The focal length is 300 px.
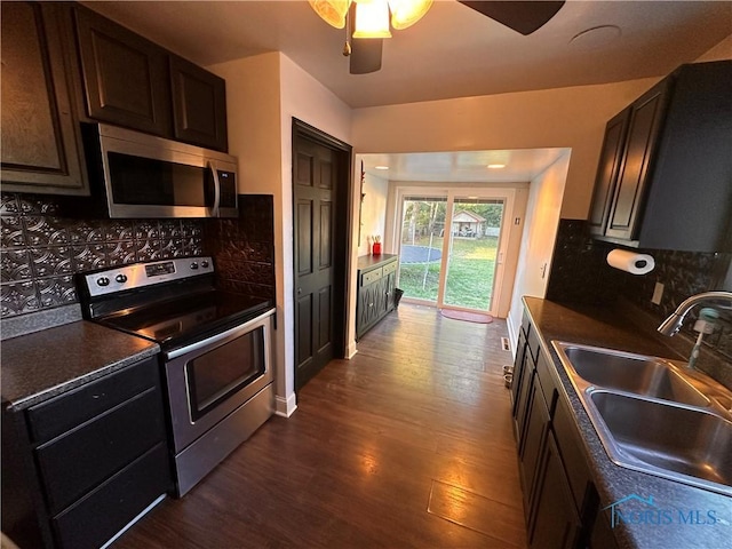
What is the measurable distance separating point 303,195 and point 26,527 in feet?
6.89

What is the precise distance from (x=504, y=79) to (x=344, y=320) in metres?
2.35

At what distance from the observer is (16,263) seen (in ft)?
4.51

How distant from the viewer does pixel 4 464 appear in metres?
1.10

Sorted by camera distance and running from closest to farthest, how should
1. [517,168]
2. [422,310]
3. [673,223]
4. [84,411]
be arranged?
[84,411]
[673,223]
[517,168]
[422,310]

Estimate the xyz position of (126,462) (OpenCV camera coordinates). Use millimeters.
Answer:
(-1069, 840, 1318)

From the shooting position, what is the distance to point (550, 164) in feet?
8.84

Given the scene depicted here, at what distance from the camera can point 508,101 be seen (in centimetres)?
213

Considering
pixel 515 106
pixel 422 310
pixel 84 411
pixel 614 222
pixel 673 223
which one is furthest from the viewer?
pixel 422 310

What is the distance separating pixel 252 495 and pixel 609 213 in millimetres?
2571

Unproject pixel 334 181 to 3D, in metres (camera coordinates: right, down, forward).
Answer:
(-0.28, -0.84, 2.67)

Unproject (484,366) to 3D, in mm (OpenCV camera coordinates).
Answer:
(1225, 953, 3057)

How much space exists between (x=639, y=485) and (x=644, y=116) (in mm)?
1656

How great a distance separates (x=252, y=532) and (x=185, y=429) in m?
0.60

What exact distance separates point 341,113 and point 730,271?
2.50m

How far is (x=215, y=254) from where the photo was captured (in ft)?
7.24

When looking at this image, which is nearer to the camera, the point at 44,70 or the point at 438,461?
the point at 44,70

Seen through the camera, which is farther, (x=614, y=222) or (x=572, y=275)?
(x=572, y=275)

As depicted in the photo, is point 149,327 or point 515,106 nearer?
point 149,327

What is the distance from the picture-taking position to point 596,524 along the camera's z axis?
0.75m

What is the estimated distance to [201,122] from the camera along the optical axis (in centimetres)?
178

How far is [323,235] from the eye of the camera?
8.53 feet

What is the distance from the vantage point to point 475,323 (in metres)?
4.30
